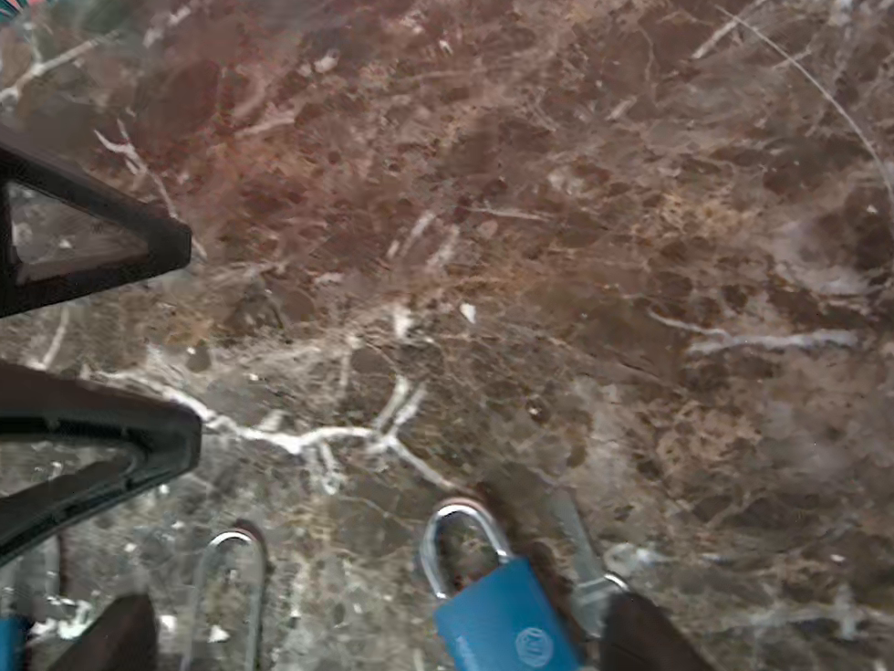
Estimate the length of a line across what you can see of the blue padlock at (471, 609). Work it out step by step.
True span ≈ 3.7 cm
Edges: (436, 626), (536, 580)
Span in the image = √((536 - 436)² + (626 - 580)²) = 110 px
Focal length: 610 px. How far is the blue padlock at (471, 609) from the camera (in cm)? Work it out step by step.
Depth = focal length · true span / span in the image = 610 · 3.7 / 110 = 20.5 cm
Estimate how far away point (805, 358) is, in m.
0.199
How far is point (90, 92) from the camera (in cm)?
46.6
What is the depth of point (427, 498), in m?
0.238
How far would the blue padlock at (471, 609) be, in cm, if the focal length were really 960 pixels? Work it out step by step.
Depth = focal length · true span / span in the image = 960 · 3.7 / 110 = 32.3 cm
